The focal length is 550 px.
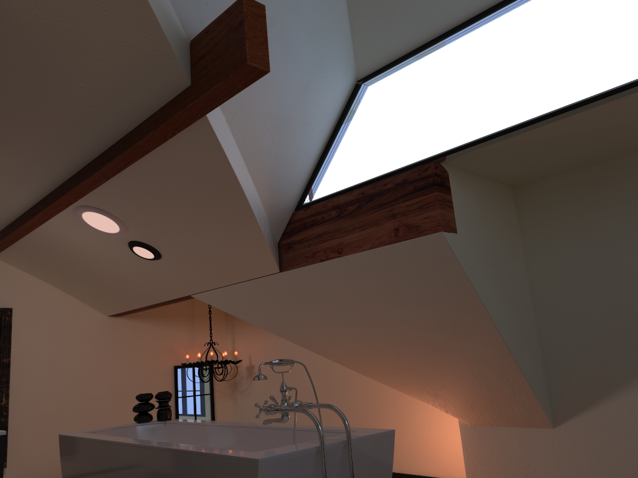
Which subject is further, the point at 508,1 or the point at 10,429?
the point at 10,429

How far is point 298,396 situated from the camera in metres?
5.24

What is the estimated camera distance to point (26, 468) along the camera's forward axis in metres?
4.59

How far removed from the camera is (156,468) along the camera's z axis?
8.58ft

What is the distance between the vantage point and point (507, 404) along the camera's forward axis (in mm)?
3040

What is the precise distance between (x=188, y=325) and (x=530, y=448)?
381 centimetres

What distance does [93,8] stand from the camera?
6.61ft

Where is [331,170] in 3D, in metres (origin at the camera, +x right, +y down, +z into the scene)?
(0.07, -0.53, 3.27)

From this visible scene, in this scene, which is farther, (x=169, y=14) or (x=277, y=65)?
(x=277, y=65)

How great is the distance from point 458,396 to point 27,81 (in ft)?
9.04

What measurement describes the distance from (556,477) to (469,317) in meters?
1.00

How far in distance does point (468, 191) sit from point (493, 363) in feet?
3.01

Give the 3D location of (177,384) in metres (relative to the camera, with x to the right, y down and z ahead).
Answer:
(-1.44, 1.25, 5.61)

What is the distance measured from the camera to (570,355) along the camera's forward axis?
115 inches

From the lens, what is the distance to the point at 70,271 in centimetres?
453

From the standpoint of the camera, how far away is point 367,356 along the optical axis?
3.46 meters

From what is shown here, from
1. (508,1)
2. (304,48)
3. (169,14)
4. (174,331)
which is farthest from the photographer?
(174,331)

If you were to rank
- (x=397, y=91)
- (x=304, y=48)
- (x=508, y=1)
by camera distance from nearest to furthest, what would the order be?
1. (x=508, y=1)
2. (x=304, y=48)
3. (x=397, y=91)

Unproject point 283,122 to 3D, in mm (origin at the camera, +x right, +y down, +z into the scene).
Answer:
(-190, -734, 2930)

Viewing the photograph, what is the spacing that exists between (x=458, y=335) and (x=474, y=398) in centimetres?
48

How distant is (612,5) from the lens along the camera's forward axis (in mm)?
2207

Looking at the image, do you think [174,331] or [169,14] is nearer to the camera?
[169,14]

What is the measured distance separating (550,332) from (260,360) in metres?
3.33
